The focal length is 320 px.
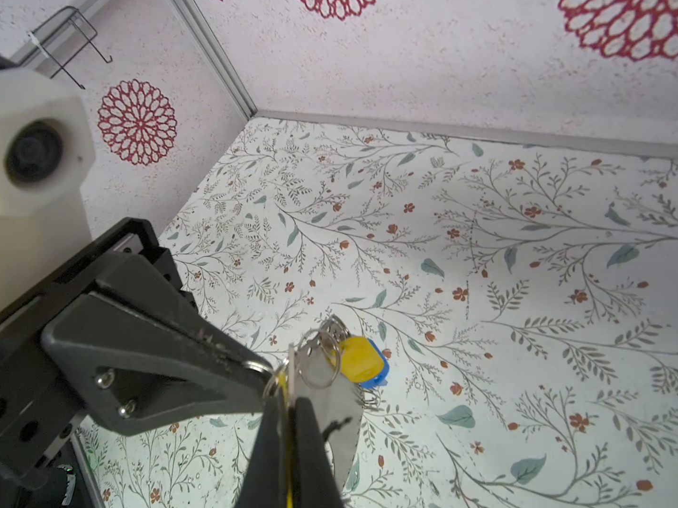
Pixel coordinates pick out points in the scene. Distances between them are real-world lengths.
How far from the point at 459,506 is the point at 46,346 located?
352 mm

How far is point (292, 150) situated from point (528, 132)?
40.8 centimetres

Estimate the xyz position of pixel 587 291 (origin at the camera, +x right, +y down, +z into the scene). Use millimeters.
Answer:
(249, 34, 371)

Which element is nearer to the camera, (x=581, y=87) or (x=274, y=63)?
(x=581, y=87)

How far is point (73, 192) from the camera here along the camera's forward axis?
113mm

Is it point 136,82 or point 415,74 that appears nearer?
point 415,74

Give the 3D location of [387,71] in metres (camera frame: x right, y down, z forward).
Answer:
(0.079, -0.294, 0.548)

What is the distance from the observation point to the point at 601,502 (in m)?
0.298

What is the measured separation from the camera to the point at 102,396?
0.117 m

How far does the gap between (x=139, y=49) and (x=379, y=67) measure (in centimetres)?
49.8

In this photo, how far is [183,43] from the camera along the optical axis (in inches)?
25.88

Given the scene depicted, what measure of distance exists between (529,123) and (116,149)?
763 millimetres

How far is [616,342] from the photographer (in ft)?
1.129

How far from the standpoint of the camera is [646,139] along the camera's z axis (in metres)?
0.446

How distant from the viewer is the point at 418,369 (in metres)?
0.383

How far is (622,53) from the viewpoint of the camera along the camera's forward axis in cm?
39.4

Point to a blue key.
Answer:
(377, 379)

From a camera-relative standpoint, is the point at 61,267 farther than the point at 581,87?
No
